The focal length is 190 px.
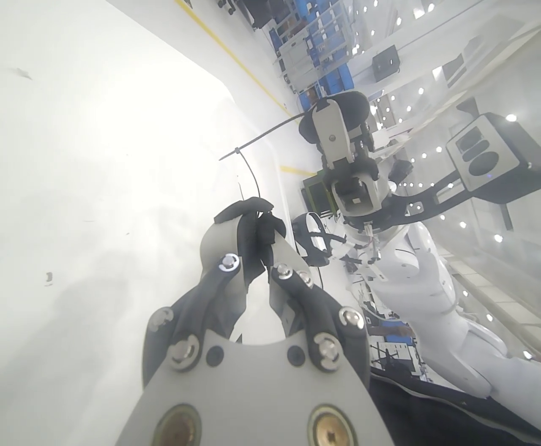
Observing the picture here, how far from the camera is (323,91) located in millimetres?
5530

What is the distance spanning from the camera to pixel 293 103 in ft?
15.832

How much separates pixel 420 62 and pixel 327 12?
120.28 inches

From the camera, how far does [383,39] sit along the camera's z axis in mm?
5227

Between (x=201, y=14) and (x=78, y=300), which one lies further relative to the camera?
(x=201, y=14)

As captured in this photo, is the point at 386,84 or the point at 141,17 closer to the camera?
the point at 141,17

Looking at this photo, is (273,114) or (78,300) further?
(273,114)

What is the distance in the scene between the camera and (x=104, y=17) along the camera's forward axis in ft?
0.970

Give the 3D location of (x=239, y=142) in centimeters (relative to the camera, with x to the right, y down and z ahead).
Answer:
(-6.1, -23.5, 55.8)

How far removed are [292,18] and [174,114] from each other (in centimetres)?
697.2

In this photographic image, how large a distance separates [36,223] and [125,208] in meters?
0.078

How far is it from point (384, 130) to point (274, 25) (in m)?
4.580

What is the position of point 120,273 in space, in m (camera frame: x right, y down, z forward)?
(-0.161, 0.059, 0.217)

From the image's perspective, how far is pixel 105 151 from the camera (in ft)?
0.795

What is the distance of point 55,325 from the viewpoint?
165 millimetres

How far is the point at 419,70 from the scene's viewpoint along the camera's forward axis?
5400 mm

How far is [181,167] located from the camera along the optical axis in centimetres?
34.3
